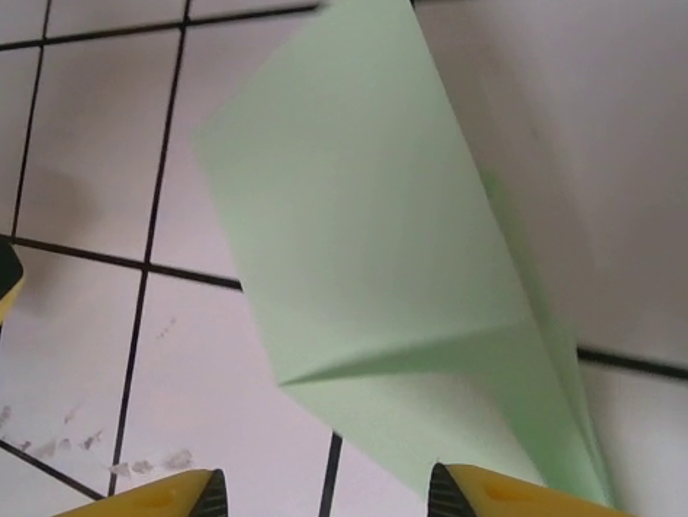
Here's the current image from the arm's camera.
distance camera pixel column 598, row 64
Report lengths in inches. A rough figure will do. Approximately 6 inches.
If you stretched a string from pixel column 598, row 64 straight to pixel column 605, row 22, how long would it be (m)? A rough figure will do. Approximately 0.01 meters.
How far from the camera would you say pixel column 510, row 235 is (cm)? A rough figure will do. Approximately 16 centimeters.
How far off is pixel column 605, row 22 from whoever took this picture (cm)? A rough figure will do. Approximately 16 centimeters.
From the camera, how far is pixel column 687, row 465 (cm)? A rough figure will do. Approximately 14 centimeters.
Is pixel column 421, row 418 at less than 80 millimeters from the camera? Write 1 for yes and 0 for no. 0
